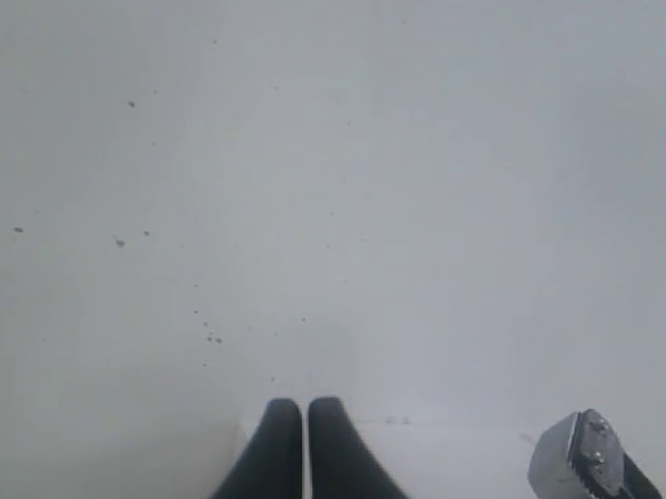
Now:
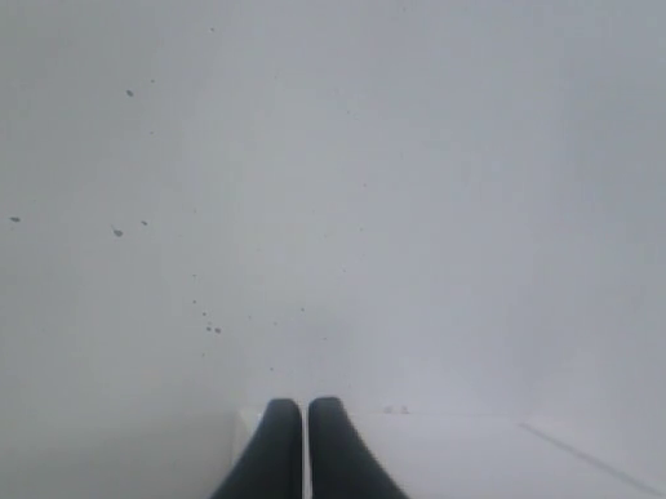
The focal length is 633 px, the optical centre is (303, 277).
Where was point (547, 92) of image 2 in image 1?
[548, 102]
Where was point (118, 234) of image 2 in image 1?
[119, 243]
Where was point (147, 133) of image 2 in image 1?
[148, 143]
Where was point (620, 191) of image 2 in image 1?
[621, 201]
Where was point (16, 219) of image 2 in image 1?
[18, 230]
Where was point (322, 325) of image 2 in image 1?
[322, 335]
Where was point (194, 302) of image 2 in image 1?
[194, 312]
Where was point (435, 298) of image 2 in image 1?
[436, 308]
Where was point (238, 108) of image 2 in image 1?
[238, 119]
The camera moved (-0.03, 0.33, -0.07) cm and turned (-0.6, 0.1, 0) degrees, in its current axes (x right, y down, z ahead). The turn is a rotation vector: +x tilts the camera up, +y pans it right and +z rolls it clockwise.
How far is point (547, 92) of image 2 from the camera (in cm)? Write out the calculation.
Match in image 1: (548, 102)
Lens distortion: small
With the camera's turn undone = (548, 102) rotated by (0.6, -0.1, 0) degrees = (547, 95)
Disparity in y = 95 - 92 = 3 px, too small to triangulate
Estimated depth ≈ 64.0 cm
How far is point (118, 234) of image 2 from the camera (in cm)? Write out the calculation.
Match in image 1: (119, 243)
Lens distortion: small
With the camera's turn undone = (119, 243) rotated by (0.6, -0.1, 0) degrees = (118, 236)
Disparity in y = 236 - 234 = 2 px, too small to triangulate
Estimated depth ≈ 59.1 cm
